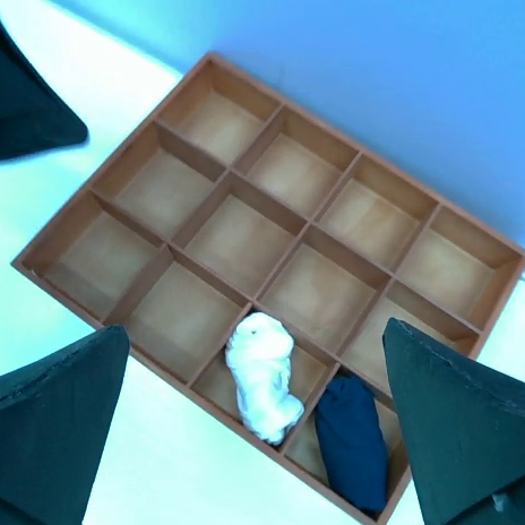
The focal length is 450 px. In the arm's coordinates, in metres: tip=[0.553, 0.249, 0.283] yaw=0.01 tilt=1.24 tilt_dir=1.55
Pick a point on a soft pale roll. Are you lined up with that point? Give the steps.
Soft pale roll: at (263, 379)
Spot straight below the gripper: (246, 395)
Error right in the image ≈ 0.013 m
Error up in the image ≈ 0.012 m
Image right, in the arm's axes = (cos(yaw), sin(yaw)) = (cos(0.01), sin(0.01)) = (1.000, 0.010)
Image up, in the arm's axes = (-sin(yaw), cos(yaw)) = (-0.010, 1.000)
Move = error right * image right + error up * image up = 0.013 * (1.000, 0.010) + 0.012 * (-0.010, 1.000) = (0.013, 0.012) m
Target = tip + move = (0.553, 0.249) + (0.013, 0.012) = (0.566, 0.261) m
Length of the move = sqrt(0.013^2 + 0.012^2) = 0.018 m
Lined up (within 0.02 m)? 0.018 < 0.02, so yes
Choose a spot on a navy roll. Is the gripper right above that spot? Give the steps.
Navy roll: at (353, 442)
Spot straight below the gripper: (246, 395)
Error right in the image ≈ 0.080 m
Error up in the image ≈ -0.035 m
Image right, in the arm's axes = (cos(yaw), sin(yaw)) = (cos(0.01), sin(0.01)) = (1.000, 0.010)
Image up, in the arm's axes = (-sin(yaw), cos(yaw)) = (-0.010, 1.000)
Move = error right * image right + error up * image up = 0.080 * (1.000, 0.010) + (-0.035) * (-0.010, 1.000) = (0.080, -0.034) m
Target = tip + move = (0.553, 0.249) + (0.080, -0.034) = (0.633, 0.215) m
Length of the move = sqrt(0.080^2 + (-0.034)^2) = 0.087 m
Lined up (within 0.02 m)? 0.087 >= 0.02, so no
